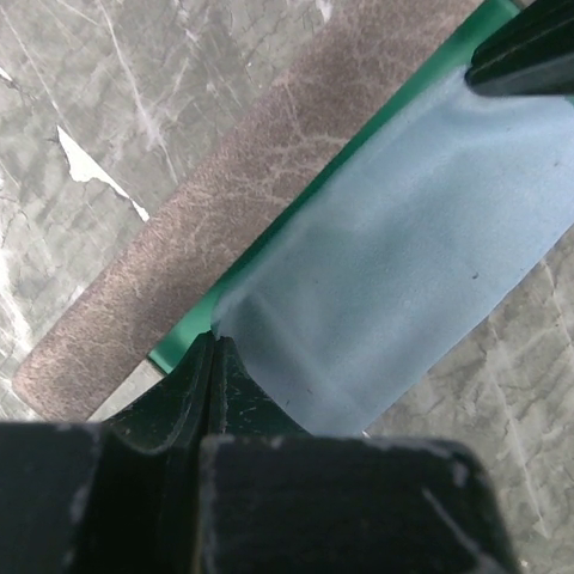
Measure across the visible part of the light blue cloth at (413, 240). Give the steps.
True size: about 6.7 cm
Edges: (341, 168), (486, 313)
Size in pixels = sqrt((486 - 341)^2 + (313 - 168)^2) = 205 px
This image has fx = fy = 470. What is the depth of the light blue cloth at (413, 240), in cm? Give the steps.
Distance from the camera = focal length * true size / size in pixels = 470 * 6.7 / 205 = 15.4 cm
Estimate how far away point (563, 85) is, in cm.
11.2
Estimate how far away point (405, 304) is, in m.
0.151
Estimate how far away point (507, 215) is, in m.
0.145
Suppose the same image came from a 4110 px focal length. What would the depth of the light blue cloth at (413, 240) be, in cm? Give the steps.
Distance from the camera = focal length * true size / size in pixels = 4110 * 6.7 / 205 = 134.3 cm
